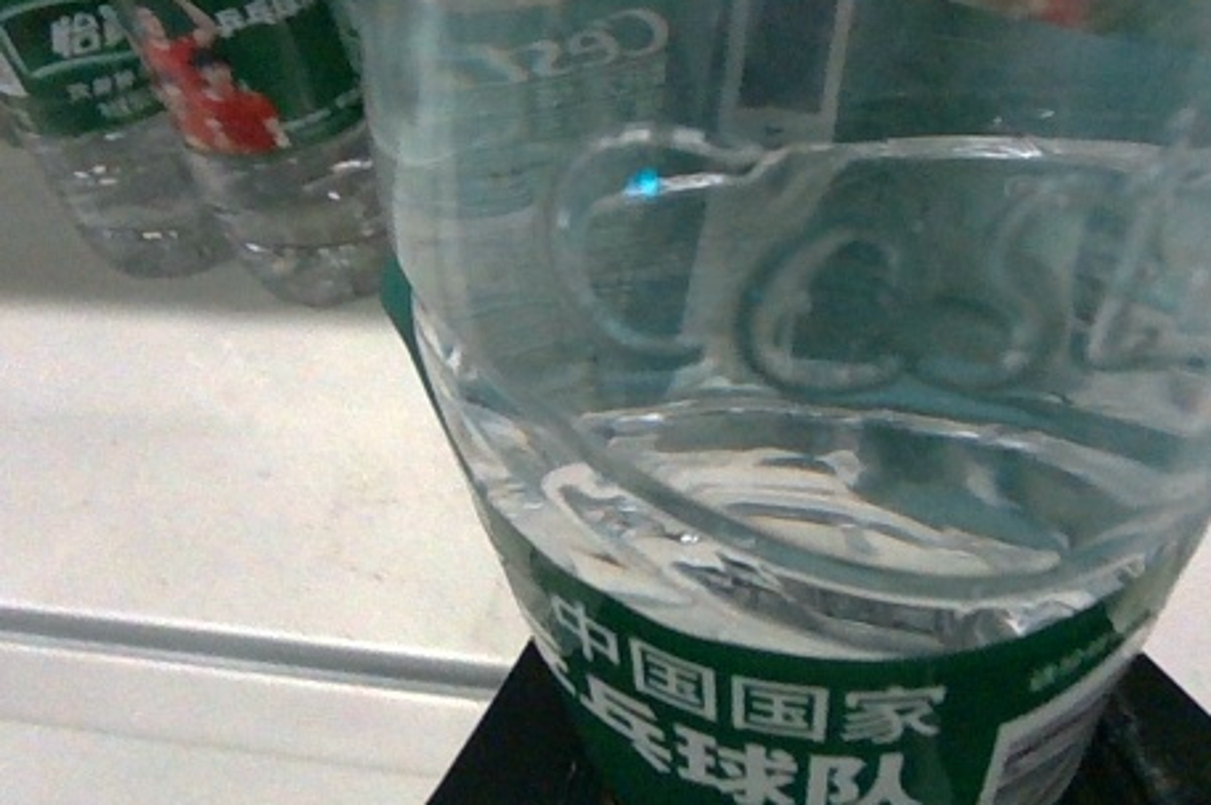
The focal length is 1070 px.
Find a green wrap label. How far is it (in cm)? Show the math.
Position in the image: (239, 43)
Edges: (158, 81), (334, 21)
Apparent span = sqrt((334 - 158)**2 + (81 - 21)**2) = 186 px
Real span ~ 4.9 cm
Depth = focal length * real span / apparent span = 1070 * 4.9 / 186 = 28.2 cm
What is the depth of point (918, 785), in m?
0.064
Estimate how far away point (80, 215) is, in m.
0.345
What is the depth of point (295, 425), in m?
0.307
